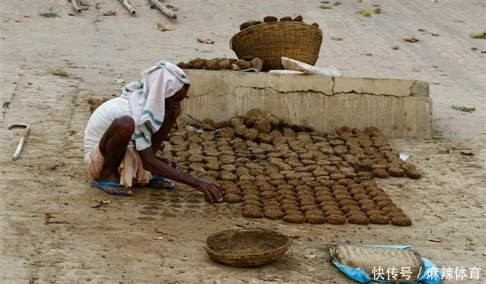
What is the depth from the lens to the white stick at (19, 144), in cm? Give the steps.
Opposite edges: (11, 124), (16, 159)
Physical size parallel to the image plane ≈ 29.9 cm
Apparent size = sqrt((16 - 11)^2 + (159 - 124)^2) = 35 px
Focal length ≈ 750 px
Distance from the camera = focal length * physical size / apparent size = 750 * 29.9 / 35 = 640.7 cm
